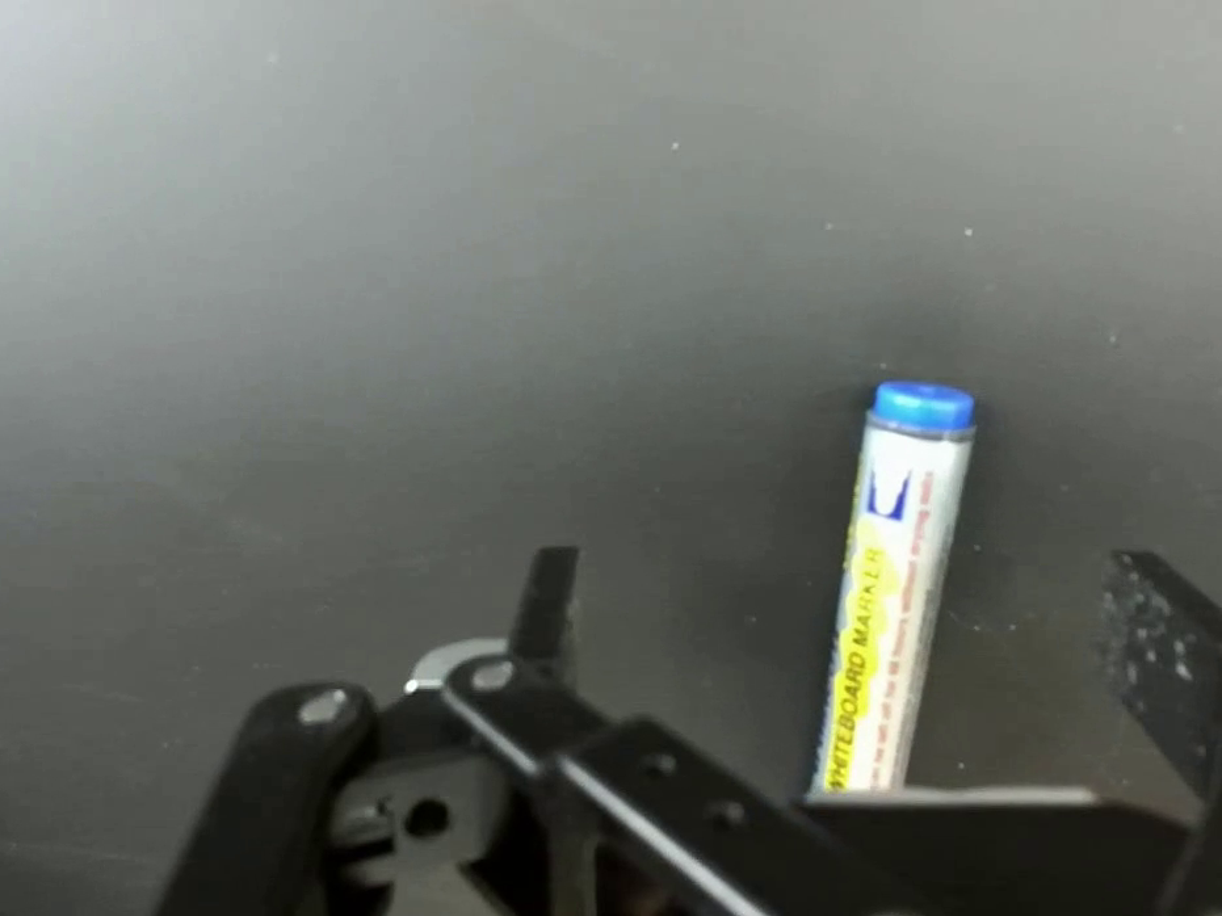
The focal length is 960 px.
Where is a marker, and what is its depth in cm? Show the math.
Location: (919, 423)
Endpoints: (842, 582), (939, 600)
Span in pixels = sqrt((939 - 842)^2 + (600 - 582)^2) = 99 px
Actual span ≈ 1.8 cm
Depth = focal length * actual span / span in pixels = 960 * 1.8 / 99 = 17.5 cm
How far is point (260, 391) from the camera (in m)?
0.188
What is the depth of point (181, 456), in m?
0.193
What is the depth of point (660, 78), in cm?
16.8
